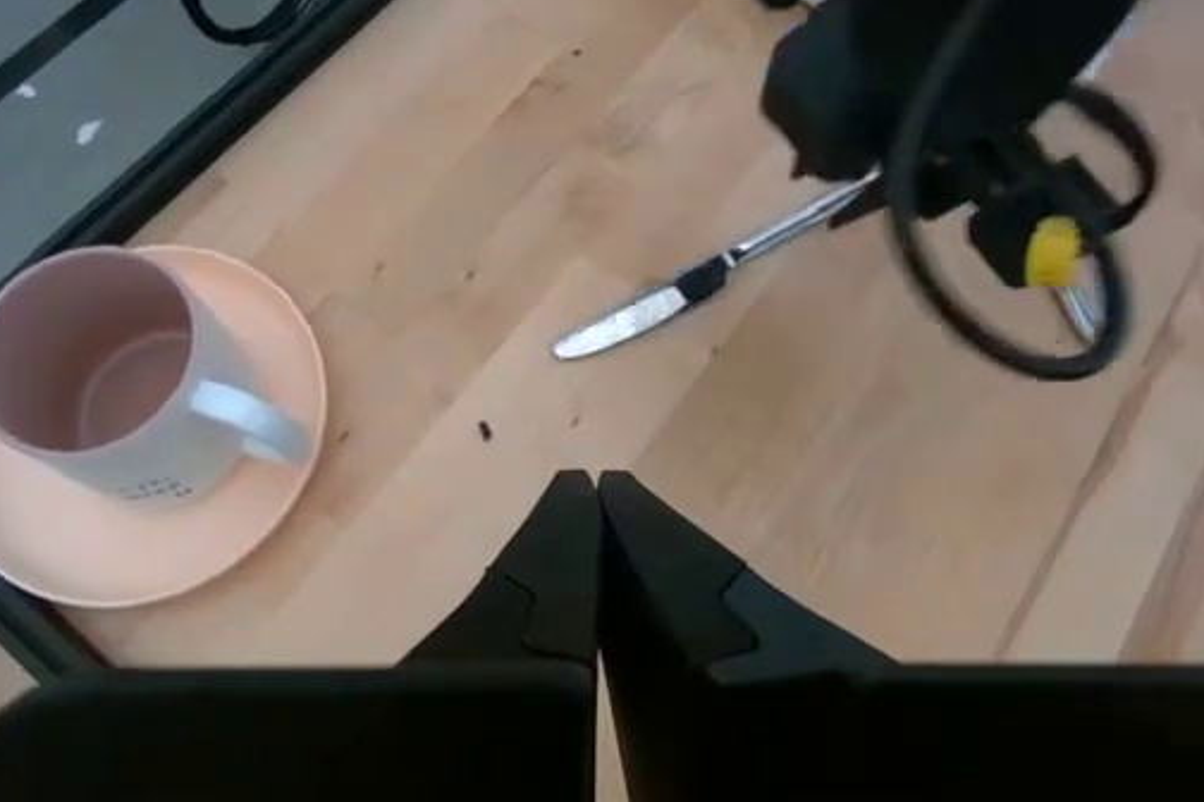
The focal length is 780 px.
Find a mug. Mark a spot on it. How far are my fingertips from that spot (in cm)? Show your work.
Where the fingertips would meet: pixel (598, 515), depth ~ 11.0 cm
Mug: pixel (108, 375), depth ~ 39.3 cm
Forward = object depth - fingertip depth = 39.3 - 11.0 = 28.3 cm
Right of the fingertips ~ -22.4 cm
Down from the fingertips ~ -2.1 cm
Distance = sqrt(forward**2 + right**2 + down**2) = sqrt(28.3**2 + (-22.4)**2 + (-2.1)**2) = 36.2 cm
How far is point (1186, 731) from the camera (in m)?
0.04
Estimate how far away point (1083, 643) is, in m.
0.37
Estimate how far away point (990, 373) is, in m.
0.41
